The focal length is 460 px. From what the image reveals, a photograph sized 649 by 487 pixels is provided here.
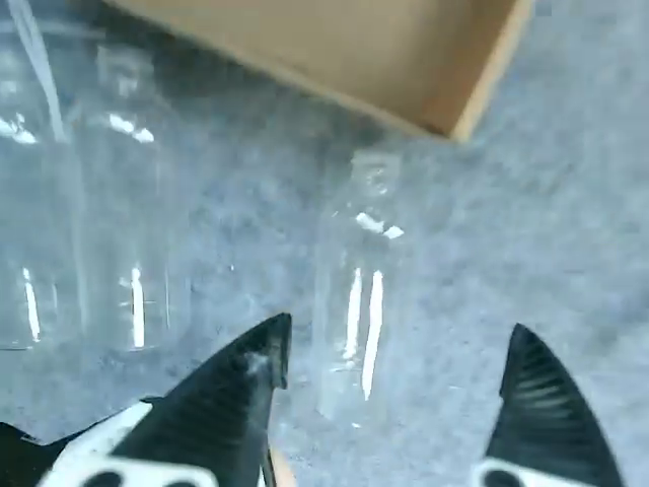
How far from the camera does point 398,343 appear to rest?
0.722ft

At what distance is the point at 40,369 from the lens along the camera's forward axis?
0.717ft

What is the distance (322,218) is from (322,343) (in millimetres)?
62

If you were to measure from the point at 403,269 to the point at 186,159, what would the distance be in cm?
10.6

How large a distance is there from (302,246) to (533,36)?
0.126m

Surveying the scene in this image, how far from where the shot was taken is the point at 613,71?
0.607ft

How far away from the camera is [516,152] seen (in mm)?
194

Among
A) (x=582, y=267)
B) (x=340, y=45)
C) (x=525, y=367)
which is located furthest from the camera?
(x=582, y=267)

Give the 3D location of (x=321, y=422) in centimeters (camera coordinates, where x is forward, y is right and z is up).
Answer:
(23.3, -0.7, -9.1)

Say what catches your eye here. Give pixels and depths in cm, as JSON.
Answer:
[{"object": "capless bottle", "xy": [359, 294], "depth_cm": 21.2}]

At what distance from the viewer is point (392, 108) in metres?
0.187

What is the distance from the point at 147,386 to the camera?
0.223 metres

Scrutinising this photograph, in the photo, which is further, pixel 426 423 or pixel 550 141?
pixel 426 423

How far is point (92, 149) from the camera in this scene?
18.8cm

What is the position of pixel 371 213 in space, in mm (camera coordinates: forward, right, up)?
(200, 15, 13)

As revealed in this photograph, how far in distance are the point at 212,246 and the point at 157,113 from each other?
0.193ft

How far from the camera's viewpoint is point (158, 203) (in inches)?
7.71
